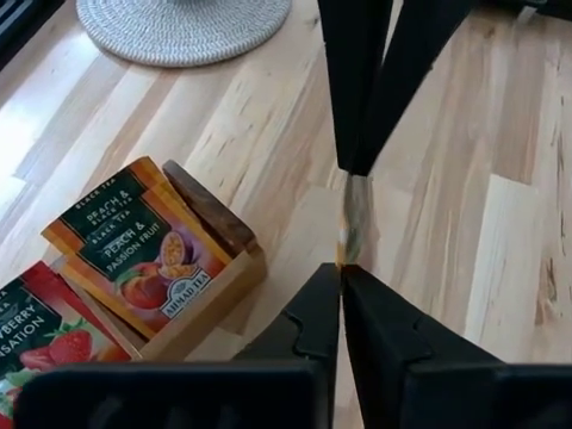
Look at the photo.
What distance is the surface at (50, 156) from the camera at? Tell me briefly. It's about 301 millimetres away.
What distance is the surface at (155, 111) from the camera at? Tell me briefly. It's about 318 millimetres away.
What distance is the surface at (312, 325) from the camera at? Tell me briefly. It's about 69 millimetres away.
